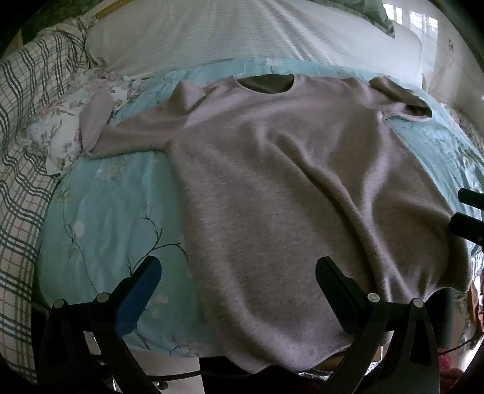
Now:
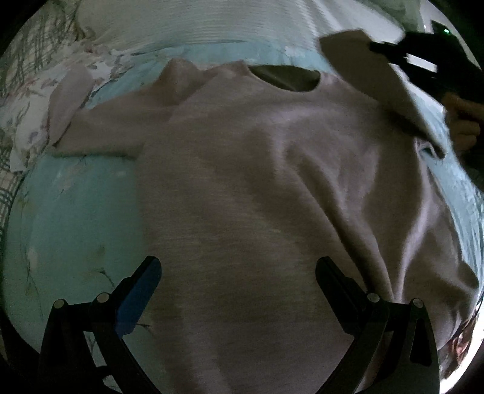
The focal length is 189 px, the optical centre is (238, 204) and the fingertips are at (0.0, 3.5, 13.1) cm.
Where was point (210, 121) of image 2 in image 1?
[214, 122]
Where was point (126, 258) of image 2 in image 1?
[168, 224]
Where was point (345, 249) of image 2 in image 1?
[314, 186]
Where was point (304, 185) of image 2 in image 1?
[281, 152]
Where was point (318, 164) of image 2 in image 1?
[291, 138]
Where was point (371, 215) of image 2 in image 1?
[335, 165]
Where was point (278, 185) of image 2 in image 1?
[263, 153]
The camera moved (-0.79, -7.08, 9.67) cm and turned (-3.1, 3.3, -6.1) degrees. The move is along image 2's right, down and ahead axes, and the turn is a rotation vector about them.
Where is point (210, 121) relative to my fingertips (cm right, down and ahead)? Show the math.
Same point in image 1: (214, 122)
Lens distortion: too large to triangulate
Estimated depth ~ 21.6 cm
Right of the camera ~ -3.6 cm
Down from the camera ~ -10.3 cm
From the fingertips = (right, down, depth) - fingertips = (-3.6, -10.3, 21.6) - (0.0, 3.5, 13.1) = (-3.6, -13.8, 8.5) cm
Is that point where the fingertips would close? no
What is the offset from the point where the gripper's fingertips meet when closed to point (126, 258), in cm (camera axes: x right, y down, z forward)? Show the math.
Same point in image 1: (168, 224)
Lens distortion: too large to triangulate
Estimated depth ~ 15.9 cm
Right of the camera ~ -11.2 cm
Down from the camera ~ 5.4 cm
From the fingertips = (right, down, depth) - fingertips = (-11.2, 5.4, 15.9) - (0.0, 3.5, 13.1) = (-11.2, 1.9, 2.8) cm
Is that point where the fingertips would close? no
